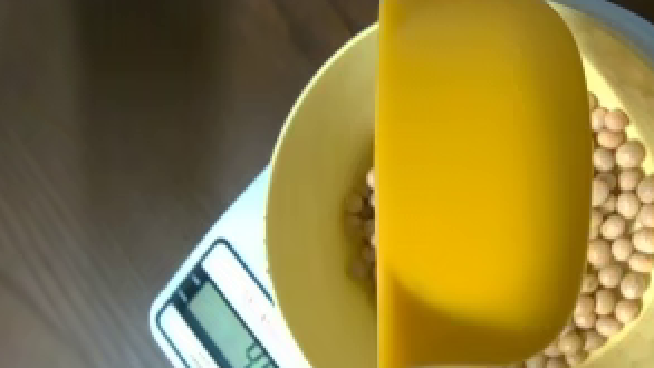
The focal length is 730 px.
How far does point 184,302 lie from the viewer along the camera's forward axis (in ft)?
0.983

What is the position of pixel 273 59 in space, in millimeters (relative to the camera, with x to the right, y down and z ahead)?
(-21, -51, 304)

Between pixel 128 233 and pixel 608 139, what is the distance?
21.9 centimetres

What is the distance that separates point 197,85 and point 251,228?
7.6cm

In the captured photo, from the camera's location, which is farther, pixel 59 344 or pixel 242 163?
pixel 59 344

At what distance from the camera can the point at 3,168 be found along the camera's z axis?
1.220 ft

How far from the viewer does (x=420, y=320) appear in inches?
3.71

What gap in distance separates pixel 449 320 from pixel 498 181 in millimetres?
20

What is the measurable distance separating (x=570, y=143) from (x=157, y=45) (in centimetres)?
26.1

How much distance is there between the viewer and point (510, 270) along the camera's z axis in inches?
3.75

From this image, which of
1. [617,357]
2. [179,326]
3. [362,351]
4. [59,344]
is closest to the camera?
[617,357]

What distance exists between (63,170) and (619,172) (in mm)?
258

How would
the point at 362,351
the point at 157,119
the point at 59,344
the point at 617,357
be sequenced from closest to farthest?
the point at 617,357
the point at 362,351
the point at 157,119
the point at 59,344

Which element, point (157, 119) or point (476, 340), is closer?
point (476, 340)

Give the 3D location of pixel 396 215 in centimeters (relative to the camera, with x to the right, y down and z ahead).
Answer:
(0.9, 0.4, 9.5)

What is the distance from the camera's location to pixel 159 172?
32.9 centimetres

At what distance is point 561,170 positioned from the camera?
98 millimetres

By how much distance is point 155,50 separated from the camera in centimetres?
33.1

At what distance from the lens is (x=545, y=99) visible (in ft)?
0.326

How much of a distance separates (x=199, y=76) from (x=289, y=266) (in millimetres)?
137

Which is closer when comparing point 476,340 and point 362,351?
point 476,340

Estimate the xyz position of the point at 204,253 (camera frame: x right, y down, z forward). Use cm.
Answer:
(-4.8, 2.8, 29.3)

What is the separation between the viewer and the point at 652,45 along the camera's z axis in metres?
0.205
